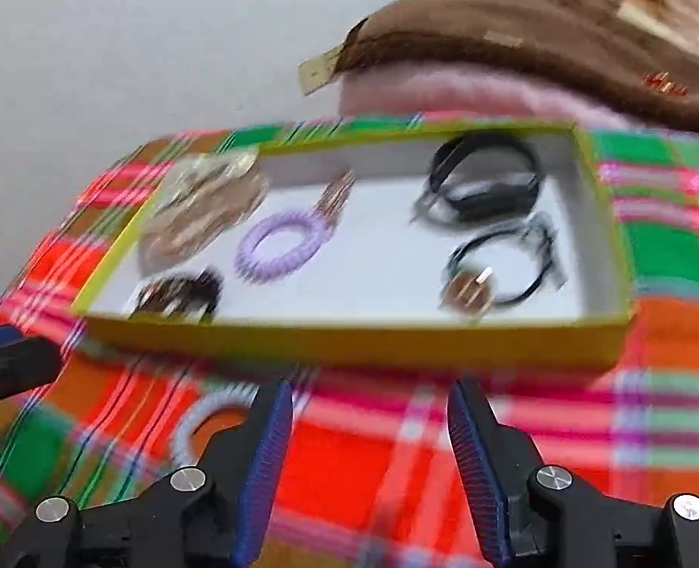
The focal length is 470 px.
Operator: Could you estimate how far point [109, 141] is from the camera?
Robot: 88.6 centimeters.
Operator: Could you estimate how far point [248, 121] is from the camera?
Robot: 112.2 centimeters.
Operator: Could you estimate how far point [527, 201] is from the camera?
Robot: 23.8 centimeters.
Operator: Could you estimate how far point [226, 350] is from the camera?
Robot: 21.3 centimeters.
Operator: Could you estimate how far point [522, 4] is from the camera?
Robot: 45.8 centimeters.
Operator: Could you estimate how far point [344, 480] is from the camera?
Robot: 16.8 centimeters.
